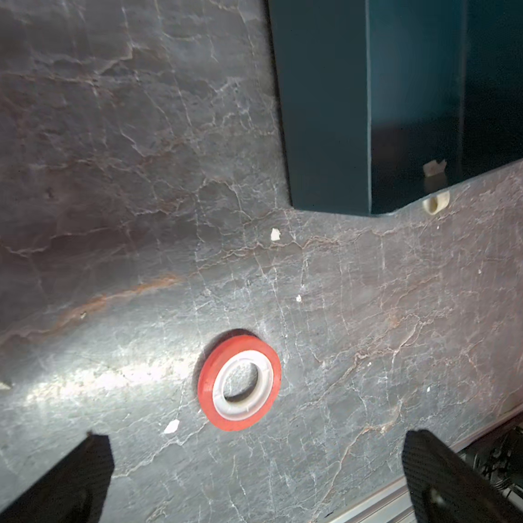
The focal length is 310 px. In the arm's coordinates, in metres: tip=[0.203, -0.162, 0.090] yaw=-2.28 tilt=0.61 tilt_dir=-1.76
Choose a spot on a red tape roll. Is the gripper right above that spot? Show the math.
Red tape roll: at (241, 349)
Going straight down, the gripper lands at: (178, 349)
Gap right in the picture ≈ 0.034 m
Gap up in the picture ≈ -0.005 m
Picture right, in the arm's axes = (cos(yaw), sin(yaw)) = (cos(-2.28), sin(-2.28)) = (-0.651, -0.759)
Picture up, in the arm's axes = (-sin(yaw), cos(yaw)) = (0.759, -0.651)
Move = gap right · picture right + gap up · picture up = 0.034 · (-0.651, -0.759) + (-0.005) · (0.759, -0.651) = (-0.026, -0.023) m
Target = tip + move = (0.203, -0.162) + (-0.026, -0.023) = (0.177, -0.185) m
Length of the move = √((-0.026)² + (-0.023)²) = 0.035 m
Lined up (within 0.02 m)? 0.035 ≥ 0.02, so no
